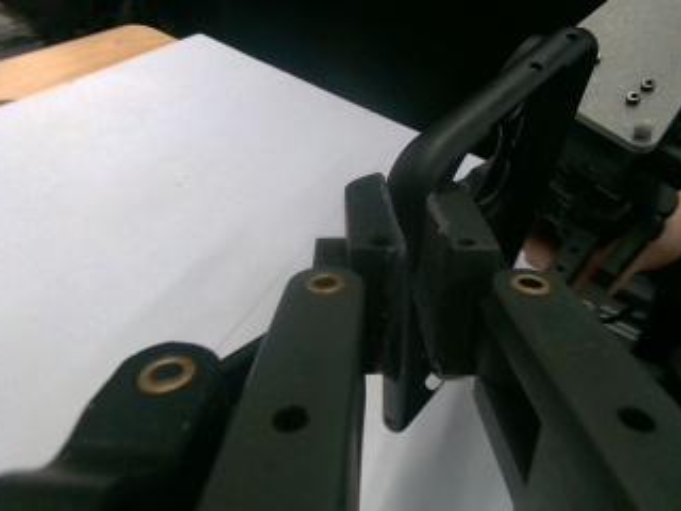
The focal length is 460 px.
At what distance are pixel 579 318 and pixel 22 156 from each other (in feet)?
1.431

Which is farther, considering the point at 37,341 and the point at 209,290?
the point at 209,290

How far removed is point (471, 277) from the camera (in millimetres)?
83

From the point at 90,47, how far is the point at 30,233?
1.107ft

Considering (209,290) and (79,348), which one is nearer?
(79,348)

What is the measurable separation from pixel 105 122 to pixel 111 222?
13.4 centimetres

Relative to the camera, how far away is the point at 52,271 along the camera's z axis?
31.4 centimetres

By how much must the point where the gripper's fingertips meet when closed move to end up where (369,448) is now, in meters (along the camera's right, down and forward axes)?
(0.005, 0.118, 0.163)

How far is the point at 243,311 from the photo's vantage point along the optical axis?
320mm

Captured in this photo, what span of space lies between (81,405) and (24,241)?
0.444 feet

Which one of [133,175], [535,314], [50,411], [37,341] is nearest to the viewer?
[535,314]

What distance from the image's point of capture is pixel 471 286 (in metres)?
0.084

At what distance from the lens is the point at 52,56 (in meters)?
0.534

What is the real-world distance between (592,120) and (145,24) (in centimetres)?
156.9

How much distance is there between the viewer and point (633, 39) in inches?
6.56

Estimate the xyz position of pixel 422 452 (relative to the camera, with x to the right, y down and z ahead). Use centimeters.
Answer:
(5.0, 11.9, 27.4)

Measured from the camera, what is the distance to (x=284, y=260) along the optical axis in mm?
359

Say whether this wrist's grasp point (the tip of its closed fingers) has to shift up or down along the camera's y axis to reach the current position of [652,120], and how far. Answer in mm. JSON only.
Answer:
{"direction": "up", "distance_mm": 45}

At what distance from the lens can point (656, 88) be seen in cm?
16.1

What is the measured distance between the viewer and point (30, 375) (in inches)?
10.40

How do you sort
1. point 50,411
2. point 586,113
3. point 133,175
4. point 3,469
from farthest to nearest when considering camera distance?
1. point 133,175
2. point 50,411
3. point 3,469
4. point 586,113

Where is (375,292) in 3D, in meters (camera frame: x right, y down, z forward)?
(0.007, 0.007, 0.088)

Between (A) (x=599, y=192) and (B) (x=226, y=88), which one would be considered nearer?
(A) (x=599, y=192)

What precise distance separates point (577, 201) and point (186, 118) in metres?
0.386

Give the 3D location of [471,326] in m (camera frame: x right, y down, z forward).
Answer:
(0.025, 0.014, 0.087)

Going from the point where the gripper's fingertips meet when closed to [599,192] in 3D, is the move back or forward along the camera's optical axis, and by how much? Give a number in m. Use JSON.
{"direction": "forward", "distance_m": 0.090}

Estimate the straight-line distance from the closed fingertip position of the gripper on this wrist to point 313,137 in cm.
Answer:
40.1
